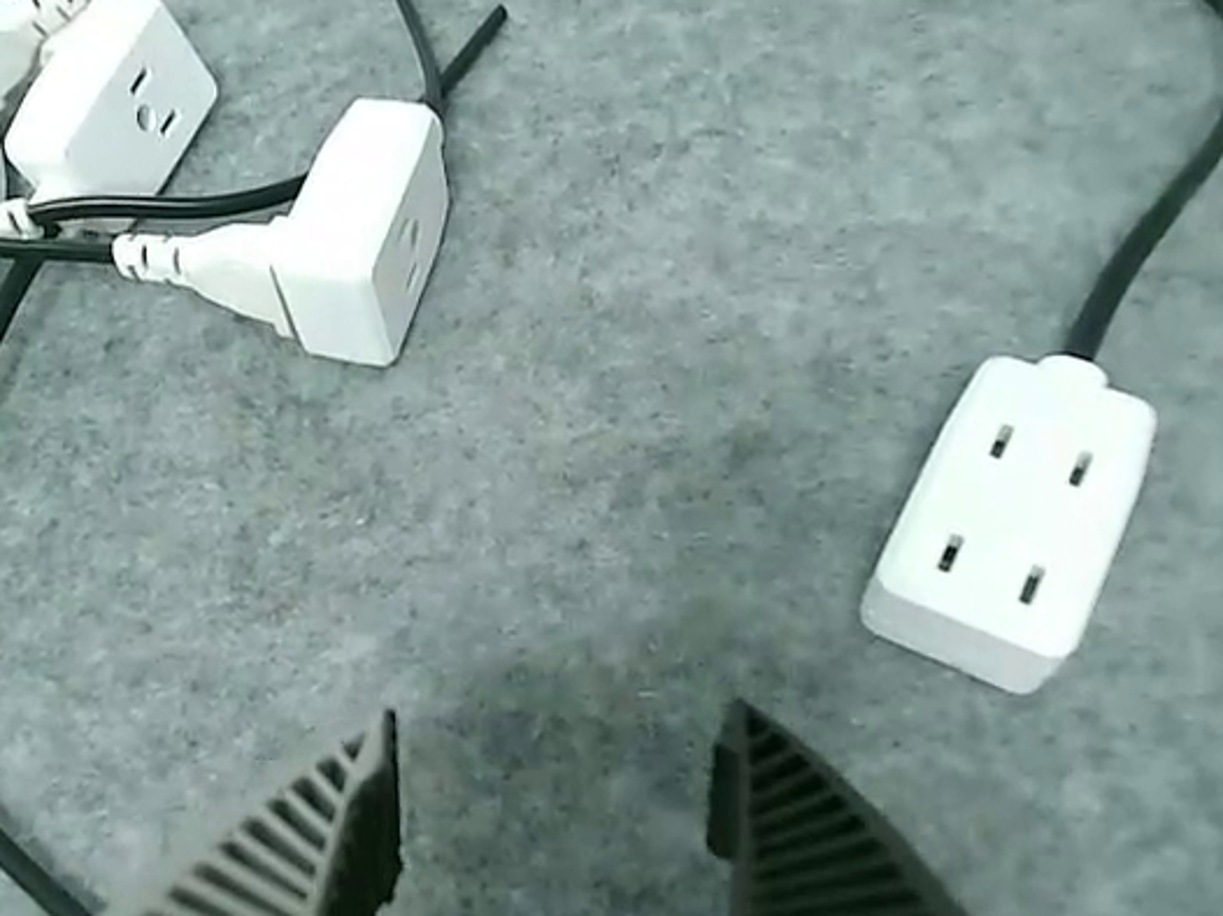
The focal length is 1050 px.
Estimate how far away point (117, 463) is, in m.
0.220
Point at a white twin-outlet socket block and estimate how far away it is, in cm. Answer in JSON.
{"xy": [1012, 524], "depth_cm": 15.9}
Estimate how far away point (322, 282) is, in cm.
19.8
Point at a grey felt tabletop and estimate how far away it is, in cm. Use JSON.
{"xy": [652, 349], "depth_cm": 20.9}
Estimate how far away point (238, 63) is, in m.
0.270
